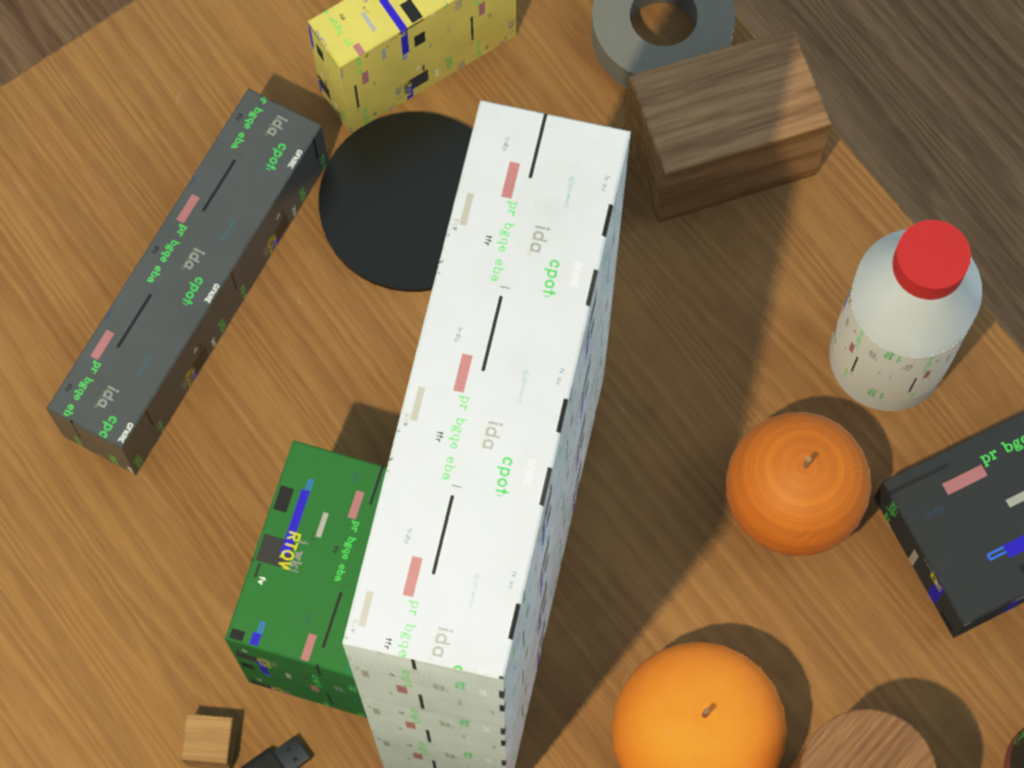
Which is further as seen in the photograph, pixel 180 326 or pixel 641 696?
pixel 180 326

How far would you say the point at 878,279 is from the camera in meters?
1.006

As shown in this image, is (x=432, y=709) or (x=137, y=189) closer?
(x=432, y=709)

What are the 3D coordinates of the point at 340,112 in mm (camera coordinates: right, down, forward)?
(-80, -127, 1130)

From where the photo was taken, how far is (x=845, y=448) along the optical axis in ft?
3.401

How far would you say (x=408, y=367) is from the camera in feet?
3.620

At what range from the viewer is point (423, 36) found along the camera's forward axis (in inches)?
43.05

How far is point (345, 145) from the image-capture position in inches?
44.60

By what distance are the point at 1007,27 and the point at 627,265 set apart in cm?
103.7

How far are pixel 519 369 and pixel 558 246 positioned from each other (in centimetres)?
4.6

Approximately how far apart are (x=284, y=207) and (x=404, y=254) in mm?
59

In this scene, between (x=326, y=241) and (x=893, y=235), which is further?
(x=326, y=241)

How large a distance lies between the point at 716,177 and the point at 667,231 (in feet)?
0.141

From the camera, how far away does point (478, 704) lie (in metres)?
0.834

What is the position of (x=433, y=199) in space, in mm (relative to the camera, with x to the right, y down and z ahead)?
(-36, -86, 1124)

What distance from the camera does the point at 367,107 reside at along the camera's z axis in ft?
3.688

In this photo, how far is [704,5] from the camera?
1.138m

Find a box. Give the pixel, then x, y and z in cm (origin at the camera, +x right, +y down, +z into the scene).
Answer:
(490, 444), at (-0.7, 2.0, 80.4)
